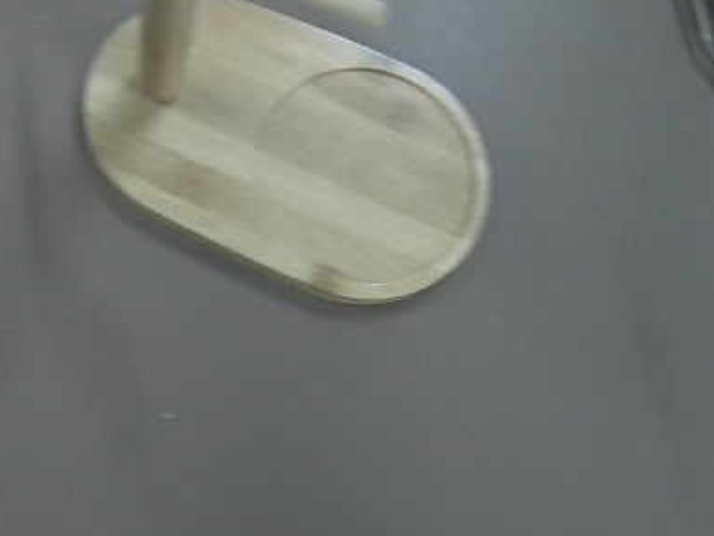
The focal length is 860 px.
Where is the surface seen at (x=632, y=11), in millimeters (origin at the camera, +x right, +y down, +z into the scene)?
(163, -152, 539)

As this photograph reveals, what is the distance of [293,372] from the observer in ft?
1.38

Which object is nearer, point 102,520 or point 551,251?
point 102,520

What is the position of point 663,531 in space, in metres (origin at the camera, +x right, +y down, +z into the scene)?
(0.155, 0.134, 0.448)

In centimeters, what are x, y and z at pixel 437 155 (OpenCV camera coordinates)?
(4.3, -6.0, 47.2)

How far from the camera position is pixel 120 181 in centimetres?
42.4

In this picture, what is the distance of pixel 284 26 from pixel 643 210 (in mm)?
224

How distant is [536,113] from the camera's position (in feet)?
1.65

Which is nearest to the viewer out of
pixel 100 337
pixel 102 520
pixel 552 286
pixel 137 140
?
pixel 102 520

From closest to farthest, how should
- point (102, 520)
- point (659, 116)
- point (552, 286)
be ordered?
point (102, 520) < point (552, 286) < point (659, 116)

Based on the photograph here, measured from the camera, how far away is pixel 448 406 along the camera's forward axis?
43.7 cm

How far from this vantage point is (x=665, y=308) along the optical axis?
19.12 inches

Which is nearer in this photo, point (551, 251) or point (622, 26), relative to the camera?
point (551, 251)

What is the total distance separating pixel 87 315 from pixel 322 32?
202 millimetres

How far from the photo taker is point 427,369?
44.0 centimetres

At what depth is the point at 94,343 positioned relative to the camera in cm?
40.0

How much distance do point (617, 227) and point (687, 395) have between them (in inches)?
3.84

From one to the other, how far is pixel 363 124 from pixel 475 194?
0.07 metres

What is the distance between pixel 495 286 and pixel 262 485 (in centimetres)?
16.3

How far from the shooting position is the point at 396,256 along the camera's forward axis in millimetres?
450

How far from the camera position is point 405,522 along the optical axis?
41.4 centimetres

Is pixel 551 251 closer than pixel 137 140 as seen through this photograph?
No

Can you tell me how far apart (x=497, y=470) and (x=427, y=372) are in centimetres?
5.9
